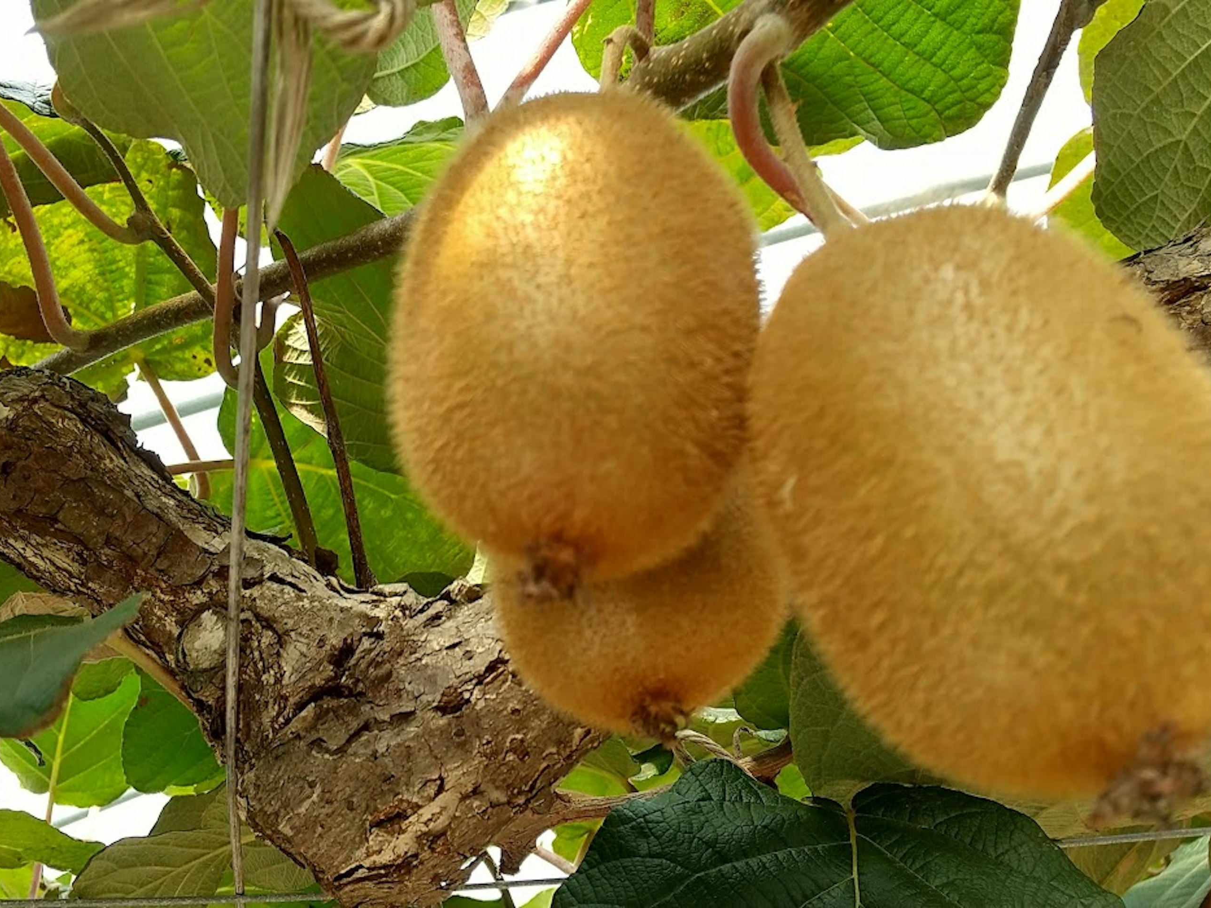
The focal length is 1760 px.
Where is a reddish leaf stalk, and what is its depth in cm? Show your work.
Pixel: (328, 413)
Opposite edges: (284, 235), (368, 583)
Apparent size = √((368 - 284)² + (583 - 235)²) = 358 px
Actual size ≈ 7.5 cm
Depth = focal length × actual size / apparent size = 1760 × 7.5 / 358 = 36.9 cm
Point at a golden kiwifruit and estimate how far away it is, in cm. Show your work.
Pixel: (1018, 507)
Opposite edges: (849, 235), (1192, 785)
Apparent size = √((1192 - 849)² + (785 - 235)²) = 648 px
Actual size ≈ 7.4 cm
Depth = focal length × actual size / apparent size = 1760 × 7.4 / 648 = 20.1 cm
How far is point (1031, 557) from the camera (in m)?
0.196
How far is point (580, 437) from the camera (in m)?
0.218
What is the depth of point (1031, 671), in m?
0.198
